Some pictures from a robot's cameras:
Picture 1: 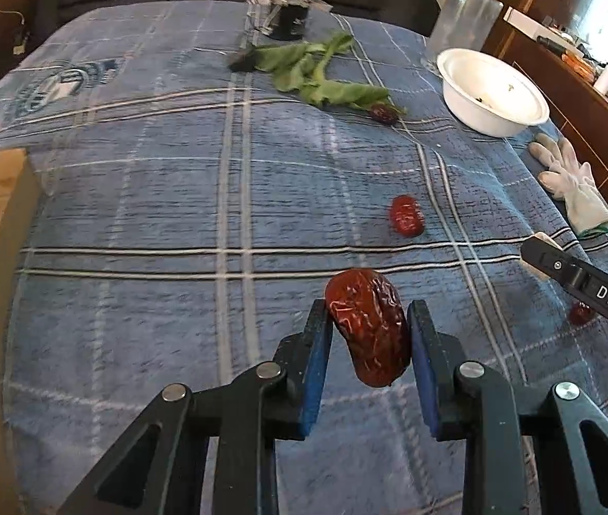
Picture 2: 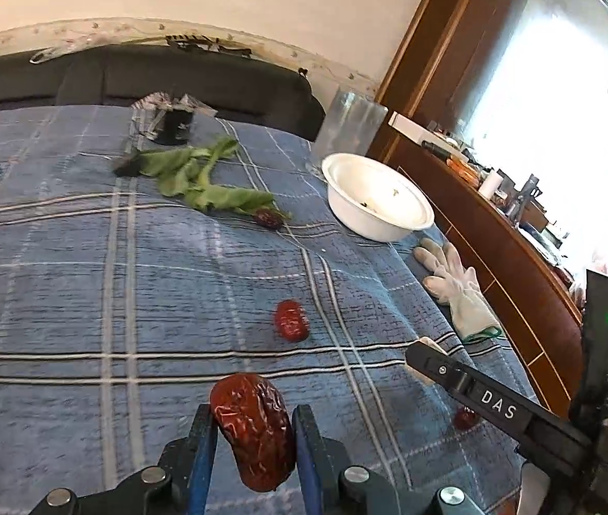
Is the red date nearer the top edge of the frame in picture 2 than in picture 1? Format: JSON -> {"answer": "no"}
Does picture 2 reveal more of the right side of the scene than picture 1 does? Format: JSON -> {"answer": "yes"}
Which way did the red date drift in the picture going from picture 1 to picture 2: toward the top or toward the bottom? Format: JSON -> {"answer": "toward the bottom"}
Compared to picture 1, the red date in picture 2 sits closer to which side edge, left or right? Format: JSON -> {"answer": "left"}
